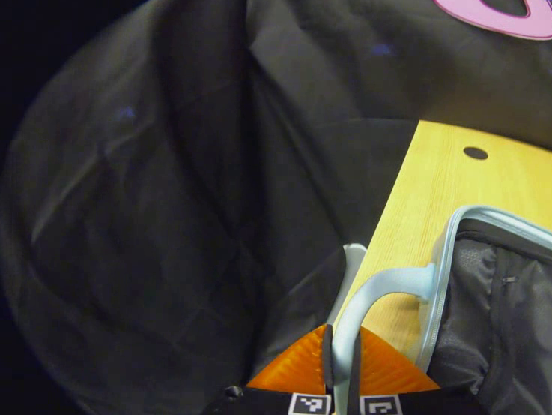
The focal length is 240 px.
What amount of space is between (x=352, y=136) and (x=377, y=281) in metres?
0.535

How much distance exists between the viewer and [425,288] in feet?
0.452

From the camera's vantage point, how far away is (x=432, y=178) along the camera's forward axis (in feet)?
1.139

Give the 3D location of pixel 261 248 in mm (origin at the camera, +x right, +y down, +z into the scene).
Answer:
(-43, 121, 639)

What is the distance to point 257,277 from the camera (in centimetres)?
62.6

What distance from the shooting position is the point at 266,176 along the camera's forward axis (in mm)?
613

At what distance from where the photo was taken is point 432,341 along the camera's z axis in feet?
0.390

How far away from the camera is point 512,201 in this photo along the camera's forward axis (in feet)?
0.815

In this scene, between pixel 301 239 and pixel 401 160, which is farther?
pixel 301 239

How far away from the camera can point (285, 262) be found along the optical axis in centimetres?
70.9

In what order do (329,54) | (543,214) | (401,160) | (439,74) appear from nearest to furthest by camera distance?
(543,214), (439,74), (329,54), (401,160)

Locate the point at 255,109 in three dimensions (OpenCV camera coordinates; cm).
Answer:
(-6.3, -26.1, 52.9)

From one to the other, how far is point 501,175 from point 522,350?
363 mm

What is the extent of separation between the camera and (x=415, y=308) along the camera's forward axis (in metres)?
0.202

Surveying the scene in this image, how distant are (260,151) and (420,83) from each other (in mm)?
415

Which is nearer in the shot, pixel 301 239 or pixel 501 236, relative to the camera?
pixel 501 236

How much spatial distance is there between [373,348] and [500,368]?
174 millimetres

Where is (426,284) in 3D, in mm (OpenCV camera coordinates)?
(106, 63, 139)

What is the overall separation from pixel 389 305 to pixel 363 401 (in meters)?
0.196

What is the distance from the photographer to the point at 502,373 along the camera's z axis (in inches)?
3.54

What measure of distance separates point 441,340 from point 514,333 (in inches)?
3.48

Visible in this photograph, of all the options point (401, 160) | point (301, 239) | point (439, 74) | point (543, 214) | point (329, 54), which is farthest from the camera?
point (301, 239)

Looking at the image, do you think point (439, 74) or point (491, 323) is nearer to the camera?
point (491, 323)
